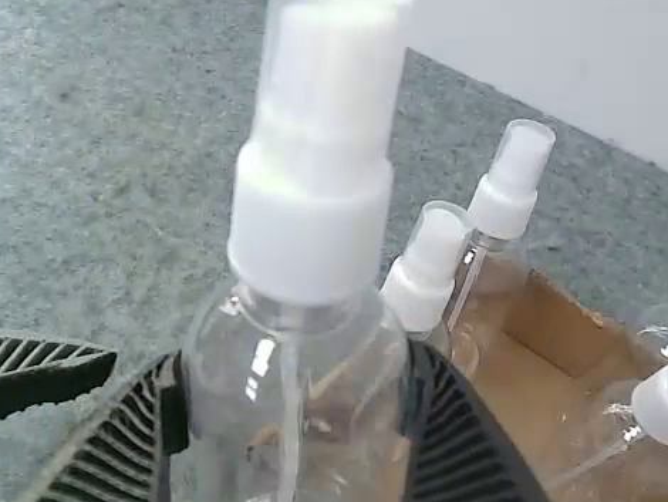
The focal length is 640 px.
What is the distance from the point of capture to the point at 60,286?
14.95 inches

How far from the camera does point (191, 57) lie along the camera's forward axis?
52.8 centimetres

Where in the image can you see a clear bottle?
(300, 327)

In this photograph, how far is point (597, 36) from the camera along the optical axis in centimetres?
47.1

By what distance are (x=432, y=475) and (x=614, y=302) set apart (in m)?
0.380

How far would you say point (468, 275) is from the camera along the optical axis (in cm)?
30.4

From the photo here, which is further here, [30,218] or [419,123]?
[419,123]

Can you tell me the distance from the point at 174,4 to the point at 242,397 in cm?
53.5

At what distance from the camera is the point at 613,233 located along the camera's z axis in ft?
1.540

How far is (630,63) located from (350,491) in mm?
439

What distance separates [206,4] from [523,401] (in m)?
0.434

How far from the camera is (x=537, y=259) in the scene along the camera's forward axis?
44.7 centimetres

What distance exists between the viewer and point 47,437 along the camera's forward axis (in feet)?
1.061

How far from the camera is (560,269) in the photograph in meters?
0.444

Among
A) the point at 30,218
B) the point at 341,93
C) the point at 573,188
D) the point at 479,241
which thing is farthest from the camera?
the point at 573,188

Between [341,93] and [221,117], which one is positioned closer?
[341,93]

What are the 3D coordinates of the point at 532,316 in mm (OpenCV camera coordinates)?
(116, 38, 377)

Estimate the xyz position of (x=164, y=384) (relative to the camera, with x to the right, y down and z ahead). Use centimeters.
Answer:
(-3.1, 2.5, 11.8)
